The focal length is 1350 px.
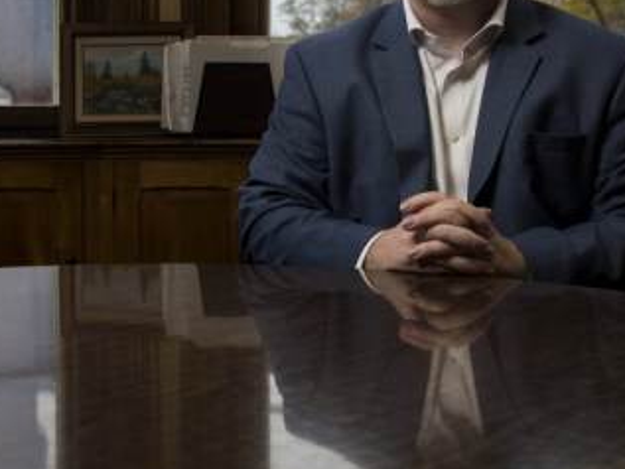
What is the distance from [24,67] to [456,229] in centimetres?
266

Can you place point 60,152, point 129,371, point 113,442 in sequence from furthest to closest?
point 60,152 → point 129,371 → point 113,442

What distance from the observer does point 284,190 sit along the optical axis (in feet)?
6.79

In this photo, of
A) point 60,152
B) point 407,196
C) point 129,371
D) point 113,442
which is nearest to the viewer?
point 113,442

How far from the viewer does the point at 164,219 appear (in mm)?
3478

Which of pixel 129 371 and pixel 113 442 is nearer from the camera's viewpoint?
pixel 113 442

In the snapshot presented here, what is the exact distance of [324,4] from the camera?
4.15 meters

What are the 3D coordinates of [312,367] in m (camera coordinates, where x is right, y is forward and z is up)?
(0.00, 0.96, -0.09)

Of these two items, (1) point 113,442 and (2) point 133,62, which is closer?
(1) point 113,442

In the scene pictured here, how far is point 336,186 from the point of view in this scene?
2.11 m

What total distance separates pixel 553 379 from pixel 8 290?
627 millimetres

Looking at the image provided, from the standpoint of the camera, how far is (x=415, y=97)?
2057mm

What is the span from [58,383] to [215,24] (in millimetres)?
3188

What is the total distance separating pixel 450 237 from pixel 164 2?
2541mm

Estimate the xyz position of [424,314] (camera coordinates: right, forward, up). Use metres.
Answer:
(0.10, 1.21, -0.07)

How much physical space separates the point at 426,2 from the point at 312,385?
4.40ft

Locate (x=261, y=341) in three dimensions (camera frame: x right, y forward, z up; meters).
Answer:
(-0.04, 1.06, -0.08)

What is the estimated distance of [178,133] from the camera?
3.61m

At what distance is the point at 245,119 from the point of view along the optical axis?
3570 mm

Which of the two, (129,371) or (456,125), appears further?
(456,125)

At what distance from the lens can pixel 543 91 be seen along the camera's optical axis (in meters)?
2.03

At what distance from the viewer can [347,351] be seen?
1.02 m

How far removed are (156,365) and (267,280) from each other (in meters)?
0.50
